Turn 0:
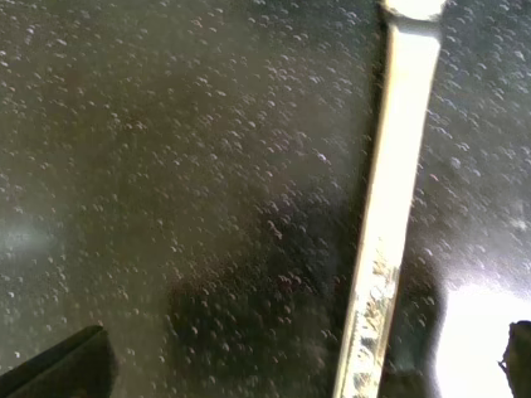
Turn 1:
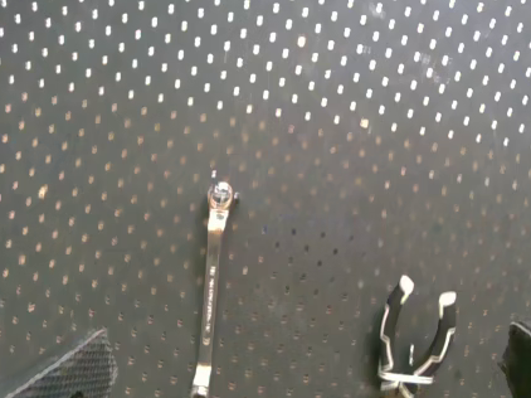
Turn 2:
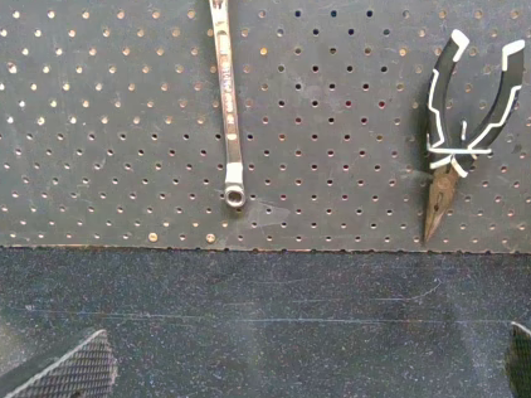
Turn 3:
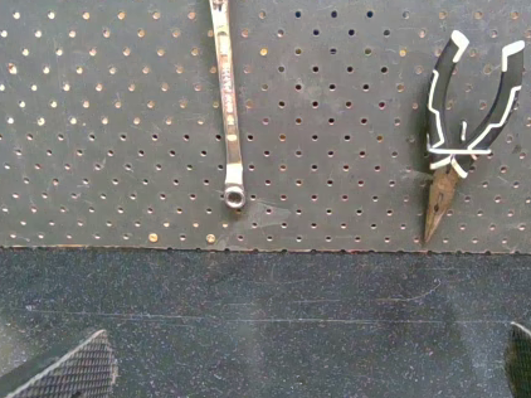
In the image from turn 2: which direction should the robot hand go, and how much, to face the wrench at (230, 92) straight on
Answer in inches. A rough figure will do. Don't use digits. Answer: Left three inches, then up zero inches
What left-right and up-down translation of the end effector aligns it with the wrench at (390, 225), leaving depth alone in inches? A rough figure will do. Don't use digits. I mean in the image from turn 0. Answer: Right one inch, then up one inch
